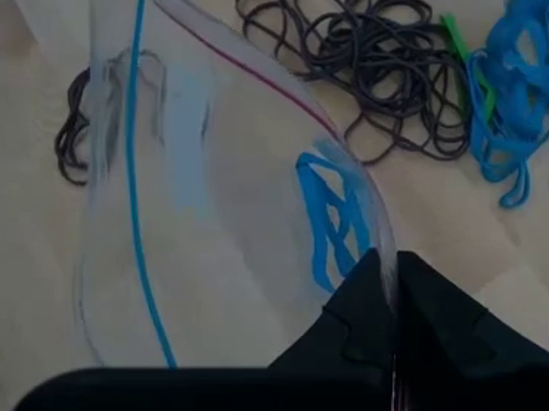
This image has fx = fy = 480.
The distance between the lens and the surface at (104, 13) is 12.4 in.
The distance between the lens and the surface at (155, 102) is 12.3 in.
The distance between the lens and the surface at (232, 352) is 9.9 in.
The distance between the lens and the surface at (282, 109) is 12.2 in.
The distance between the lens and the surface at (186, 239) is 10.7 in.
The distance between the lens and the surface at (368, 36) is 11.2 in.
